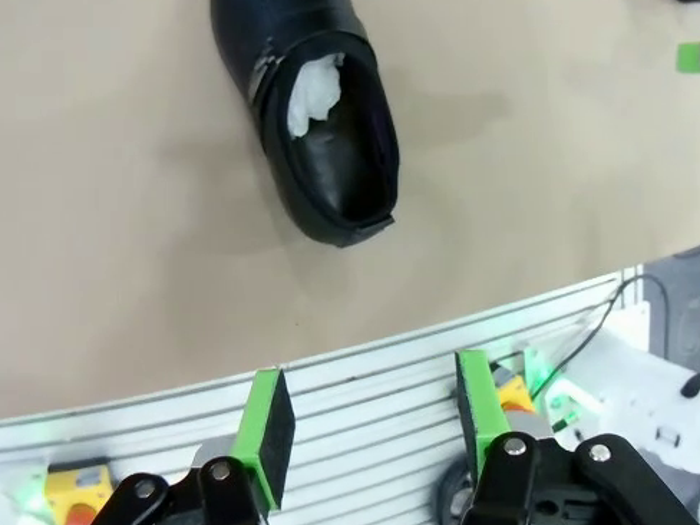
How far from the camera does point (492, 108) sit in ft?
1.388

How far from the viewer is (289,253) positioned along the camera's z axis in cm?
38.8

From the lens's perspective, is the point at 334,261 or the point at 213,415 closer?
the point at 334,261

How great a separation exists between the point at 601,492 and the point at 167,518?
87 millimetres

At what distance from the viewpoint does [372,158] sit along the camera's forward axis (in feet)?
1.044

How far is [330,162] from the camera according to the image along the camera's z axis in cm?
31.5

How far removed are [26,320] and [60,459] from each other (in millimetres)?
235

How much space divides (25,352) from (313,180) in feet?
0.828

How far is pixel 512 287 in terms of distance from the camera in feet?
1.503

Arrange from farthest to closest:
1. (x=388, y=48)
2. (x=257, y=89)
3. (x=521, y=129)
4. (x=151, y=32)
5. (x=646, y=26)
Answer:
(x=646, y=26), (x=521, y=129), (x=388, y=48), (x=151, y=32), (x=257, y=89)

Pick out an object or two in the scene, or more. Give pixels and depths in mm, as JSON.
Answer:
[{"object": "counter", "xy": [78, 250], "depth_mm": 338}]

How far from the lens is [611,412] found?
1.831ft

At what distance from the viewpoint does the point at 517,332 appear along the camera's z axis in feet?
2.048

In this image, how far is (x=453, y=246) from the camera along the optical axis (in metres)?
0.431

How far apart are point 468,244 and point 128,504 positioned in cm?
37.9

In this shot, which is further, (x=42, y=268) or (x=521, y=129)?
(x=521, y=129)

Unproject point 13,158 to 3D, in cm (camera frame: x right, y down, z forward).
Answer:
(-24.0, -7.1, 31.2)

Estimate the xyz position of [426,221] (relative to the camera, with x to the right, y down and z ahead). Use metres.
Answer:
(0.062, -0.033, 0.419)
